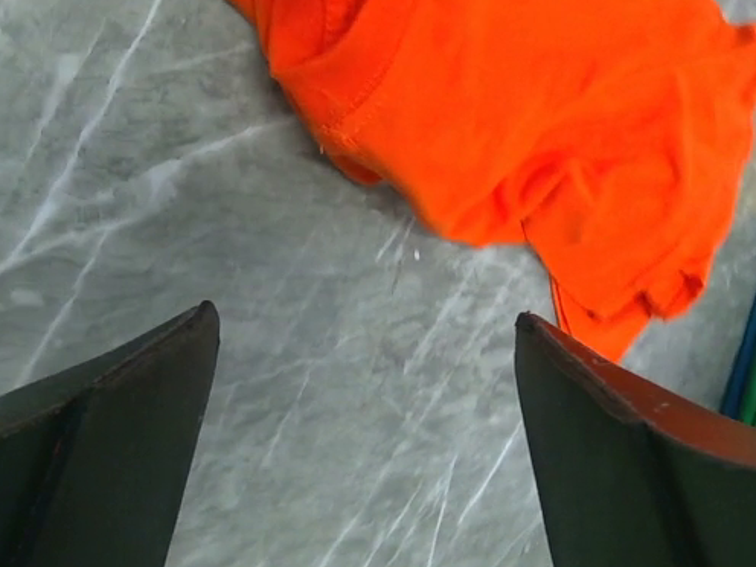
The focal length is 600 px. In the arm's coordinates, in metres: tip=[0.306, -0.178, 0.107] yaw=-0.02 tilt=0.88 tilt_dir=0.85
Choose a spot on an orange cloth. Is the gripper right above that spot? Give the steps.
Orange cloth: at (517, 54)
Where the gripper would land: (219, 248)
Offset right in the picture ≈ 0.110 m
Offset up in the picture ≈ 0.072 m
Picture right, in the arm's axes = (cos(yaw), sin(yaw)) = (cos(-0.02), sin(-0.02)) = (1.000, -0.020)
Picture up, in the arm's axes = (-sin(yaw), cos(yaw)) = (0.020, 1.000)
Move = offset right · picture right + offset up · picture up = 0.110 · (1.000, -0.020) + 0.072 · (0.020, 1.000) = (0.111, 0.070) m
Target = tip + move = (0.306, -0.178) + (0.111, 0.070) = (0.417, -0.108) m
Length of the move = √(0.111² + 0.070²) = 0.131 m
Lined up (within 0.02 m)? 0.131 ≥ 0.02, so no
